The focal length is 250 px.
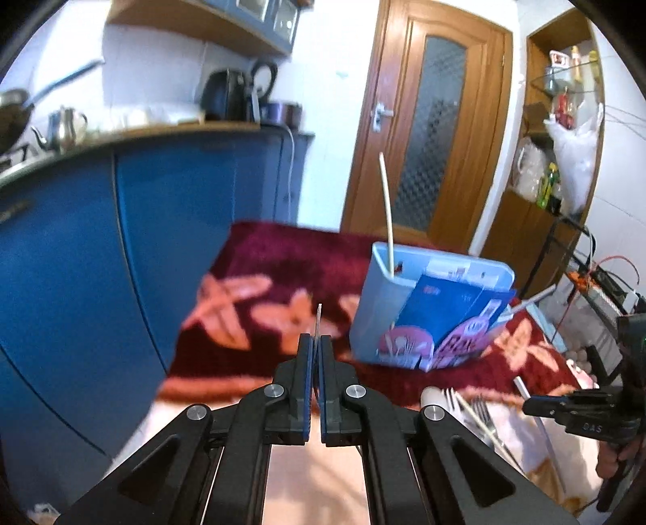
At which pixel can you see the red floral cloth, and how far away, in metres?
[266,258], 0.381 metres

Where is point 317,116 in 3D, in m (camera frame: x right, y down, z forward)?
(-0.004, -0.962, 1.283)

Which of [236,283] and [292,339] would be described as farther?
[236,283]

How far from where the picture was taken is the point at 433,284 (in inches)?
7.22

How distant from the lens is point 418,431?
0.062 m

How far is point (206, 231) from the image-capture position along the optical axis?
0.742 metres

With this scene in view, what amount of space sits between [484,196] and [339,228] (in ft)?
3.210

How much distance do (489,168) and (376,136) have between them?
71.8 cm

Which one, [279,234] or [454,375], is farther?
[279,234]

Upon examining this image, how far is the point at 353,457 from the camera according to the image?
0.157m

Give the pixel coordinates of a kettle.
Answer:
(65, 129)

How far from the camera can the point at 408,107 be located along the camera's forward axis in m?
1.101

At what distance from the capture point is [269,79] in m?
1.136

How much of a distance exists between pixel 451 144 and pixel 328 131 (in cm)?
73.5

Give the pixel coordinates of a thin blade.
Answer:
(318,318)

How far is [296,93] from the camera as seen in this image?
4.034 feet

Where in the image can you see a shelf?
(536, 133)

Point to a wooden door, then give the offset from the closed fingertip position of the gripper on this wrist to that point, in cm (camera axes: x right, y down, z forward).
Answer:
(427, 120), offset (62.4, -91.7, 98.6)

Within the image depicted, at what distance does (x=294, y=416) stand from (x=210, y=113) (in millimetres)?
1181

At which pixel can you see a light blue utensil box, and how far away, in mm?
(424, 315), 200 mm

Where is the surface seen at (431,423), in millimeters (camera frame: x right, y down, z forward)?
(33, 43, 59)

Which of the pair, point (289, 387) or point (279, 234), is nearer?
point (289, 387)

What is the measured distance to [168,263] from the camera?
60.6cm
